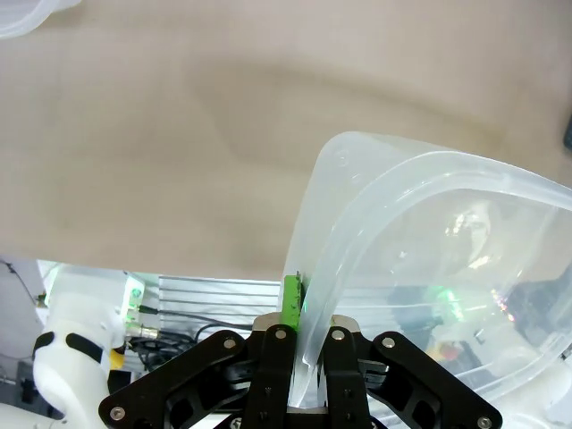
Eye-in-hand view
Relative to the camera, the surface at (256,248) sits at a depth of 36.1 centimetres.
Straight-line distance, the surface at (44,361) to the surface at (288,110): 41.9 centimetres.
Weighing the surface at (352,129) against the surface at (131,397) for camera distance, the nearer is the surface at (131,397).
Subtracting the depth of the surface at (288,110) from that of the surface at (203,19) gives -5.9 centimetres.
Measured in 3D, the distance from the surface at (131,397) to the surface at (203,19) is 26.0 centimetres.
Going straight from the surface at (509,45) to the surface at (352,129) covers 22.7 centimetres.
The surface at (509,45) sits 27.0 centimetres from the camera.
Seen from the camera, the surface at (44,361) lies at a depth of 30.2 centimetres.
